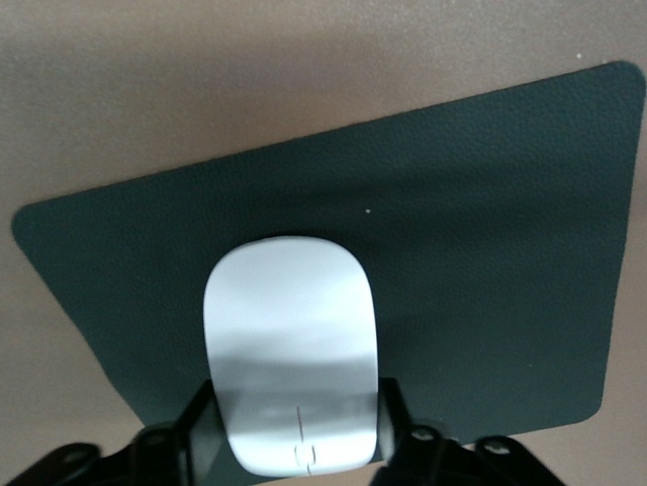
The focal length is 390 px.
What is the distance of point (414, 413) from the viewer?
18.3 cm

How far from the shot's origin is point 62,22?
106mm

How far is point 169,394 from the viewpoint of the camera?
0.170m

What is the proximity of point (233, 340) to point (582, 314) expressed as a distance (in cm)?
14.1

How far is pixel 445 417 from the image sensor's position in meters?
0.185

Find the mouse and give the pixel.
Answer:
(288,334)

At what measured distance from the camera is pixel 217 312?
0.439 ft

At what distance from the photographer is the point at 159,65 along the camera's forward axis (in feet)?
0.367

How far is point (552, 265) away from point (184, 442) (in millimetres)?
143

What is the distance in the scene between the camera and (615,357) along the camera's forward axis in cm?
17.3

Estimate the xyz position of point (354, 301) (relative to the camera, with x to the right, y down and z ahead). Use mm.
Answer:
(10, 19, 136)

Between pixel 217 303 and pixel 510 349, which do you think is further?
pixel 510 349

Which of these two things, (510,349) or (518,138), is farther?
(510,349)

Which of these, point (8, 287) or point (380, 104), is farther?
point (8, 287)

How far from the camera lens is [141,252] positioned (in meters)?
0.138

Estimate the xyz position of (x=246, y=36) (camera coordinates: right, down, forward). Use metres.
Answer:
(-0.023, -0.059, 0.110)

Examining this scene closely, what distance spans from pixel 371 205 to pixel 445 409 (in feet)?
0.361

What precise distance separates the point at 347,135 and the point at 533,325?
0.366 ft
